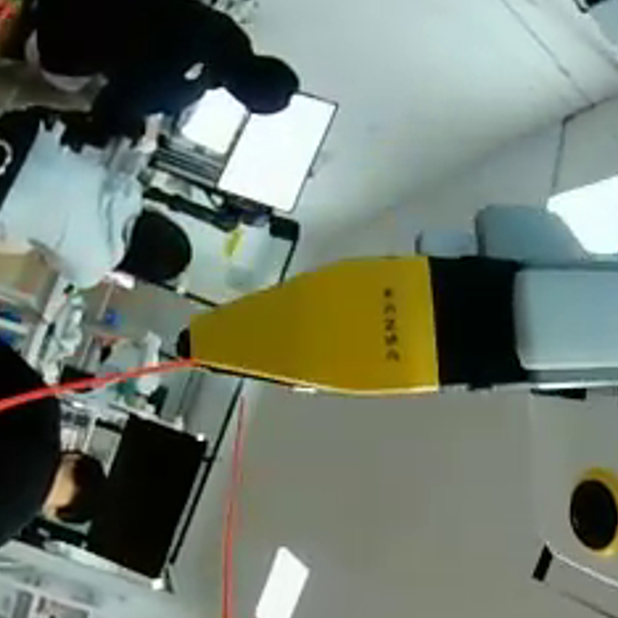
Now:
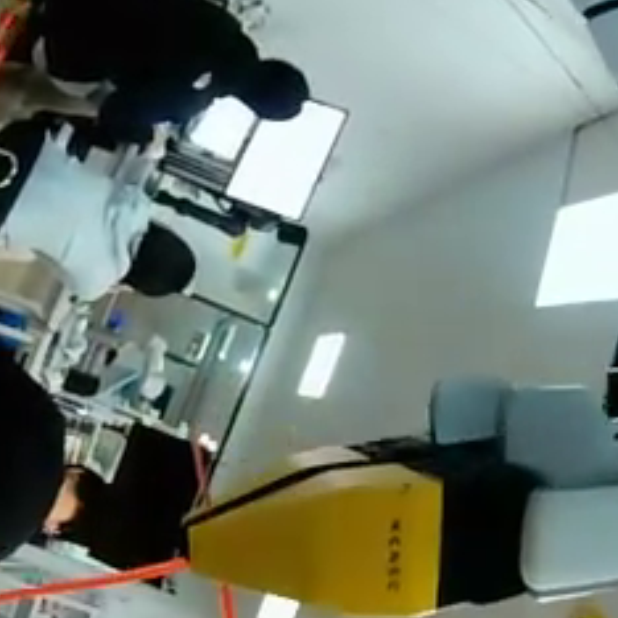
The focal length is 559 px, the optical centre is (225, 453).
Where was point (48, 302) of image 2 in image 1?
[43, 294]
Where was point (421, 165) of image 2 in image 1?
[412, 158]
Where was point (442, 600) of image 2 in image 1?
[443, 378]
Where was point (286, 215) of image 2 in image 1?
[278, 208]
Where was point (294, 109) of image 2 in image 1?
[283, 102]
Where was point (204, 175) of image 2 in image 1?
[196, 171]
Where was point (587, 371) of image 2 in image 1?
hidden
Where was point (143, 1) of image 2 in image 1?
out of view
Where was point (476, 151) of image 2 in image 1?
[467, 144]
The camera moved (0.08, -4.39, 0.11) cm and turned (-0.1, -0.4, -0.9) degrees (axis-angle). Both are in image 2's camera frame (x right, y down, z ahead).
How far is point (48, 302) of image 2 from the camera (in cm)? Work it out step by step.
Match in image 1: (43, 294)
Lens distortion: too large to triangulate
Depth ≈ 171.6 cm
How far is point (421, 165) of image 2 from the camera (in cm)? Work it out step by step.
Match in image 1: (412, 158)
Lens distortion: too large to triangulate
Depth ≈ 354.0 cm
